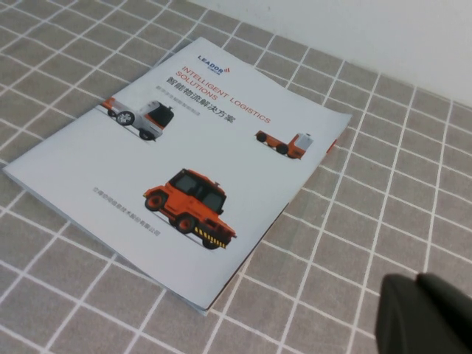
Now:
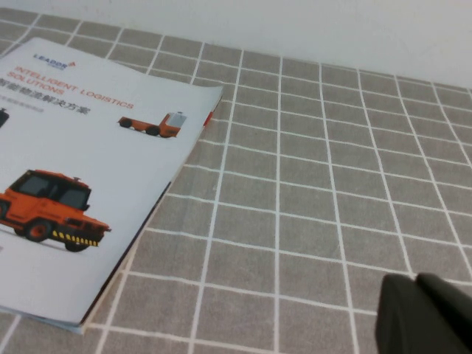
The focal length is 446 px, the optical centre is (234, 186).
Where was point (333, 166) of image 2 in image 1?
[435, 217]
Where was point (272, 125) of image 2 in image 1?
[388, 162]
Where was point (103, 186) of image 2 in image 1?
[236, 194]
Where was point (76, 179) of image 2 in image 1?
[216, 184]
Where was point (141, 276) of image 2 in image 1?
[252, 280]
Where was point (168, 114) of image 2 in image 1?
[297, 135]
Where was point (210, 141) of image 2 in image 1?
[328, 169]
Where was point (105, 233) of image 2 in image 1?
[232, 238]
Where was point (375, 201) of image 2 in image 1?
[464, 262]
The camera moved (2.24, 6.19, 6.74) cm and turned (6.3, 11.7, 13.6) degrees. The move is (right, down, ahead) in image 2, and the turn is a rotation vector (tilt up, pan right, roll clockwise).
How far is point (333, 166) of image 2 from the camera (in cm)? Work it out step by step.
In image 1: (435, 217)
Lens distortion: small
With the camera's turn undone = (435, 217) rotated by (-6.3, -11.7, -13.6) degrees = (342, 228)
Parallax in y = 228 - 166 = 62 px
Pixels from centre = 228 - 186 = 42 px
Depth = (focal length * move down - pixels from centre * move ahead) / parallax = (446 * 6.19 - 42 * 6.74) / 62 = (2760.74 - 283.08) / 62 = 2477.66 / 62 = 40.0 cm
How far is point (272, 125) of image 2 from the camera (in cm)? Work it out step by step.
In image 1: (388, 162)
Lens distortion: small
With the camera's turn undone = (388, 162) rotated by (-6.3, -11.7, -13.6) degrees = (288, 187)
Parallax in y = 187 - 125 = 62 px
Pixels from centre = 187 - 186 = 1 px
Depth = (focal length * move down - pixels from centre * move ahead) / parallax = (446 * 6.19 - 1 * 6.74) / 62 = (2760.74 - 6.74) / 62 = 2754 / 62 = 44.4 cm
